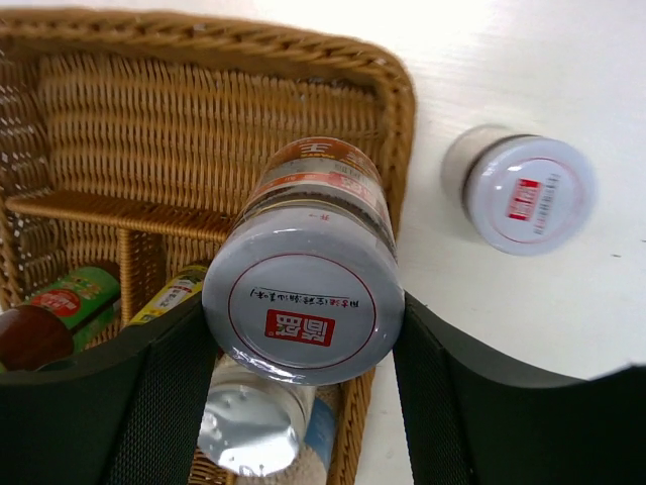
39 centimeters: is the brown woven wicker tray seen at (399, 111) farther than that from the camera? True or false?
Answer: False
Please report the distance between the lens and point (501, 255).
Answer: Around 30.8 centimeters
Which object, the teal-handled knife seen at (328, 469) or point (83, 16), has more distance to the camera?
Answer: I can't find the teal-handled knife in this picture.
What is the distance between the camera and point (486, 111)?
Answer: Around 27.4 centimeters
